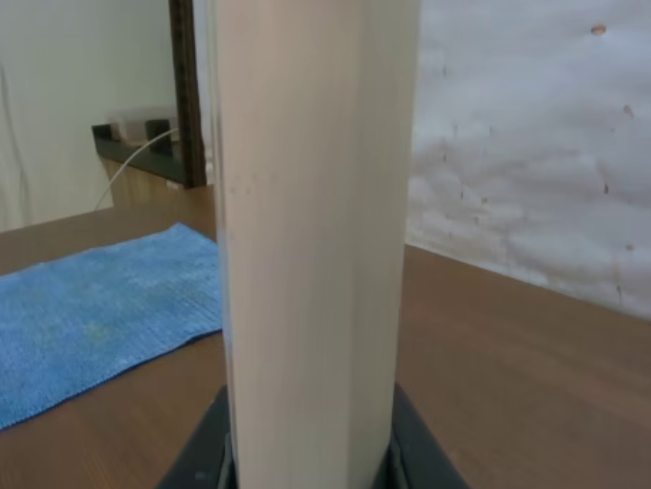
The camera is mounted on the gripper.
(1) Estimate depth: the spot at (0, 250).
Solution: 64.9 cm
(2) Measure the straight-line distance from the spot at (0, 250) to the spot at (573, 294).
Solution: 74.1 cm
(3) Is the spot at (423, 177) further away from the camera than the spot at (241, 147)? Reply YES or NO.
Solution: YES
